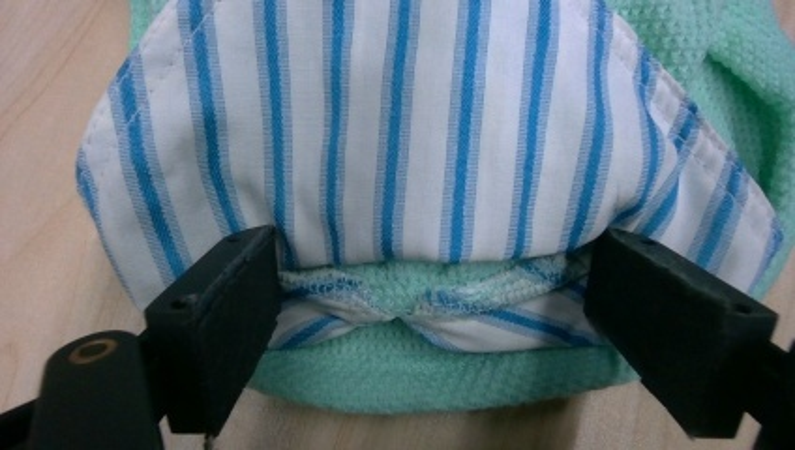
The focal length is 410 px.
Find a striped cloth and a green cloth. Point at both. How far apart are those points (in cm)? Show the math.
Striped cloth: at (443, 132), depth ≈ 8.0 cm
Green cloth: at (374, 370), depth ≈ 9.1 cm
Difference across the image ≈ 5.3 cm
Depth difference = 9.1 - 8.0 = 1.1 cm
Distance = √(difference across the image² + depth difference²) = √(5.3² + 1.1²) = 5.4 cm
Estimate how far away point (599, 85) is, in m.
0.079
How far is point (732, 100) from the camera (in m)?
0.093
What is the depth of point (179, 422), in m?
0.064
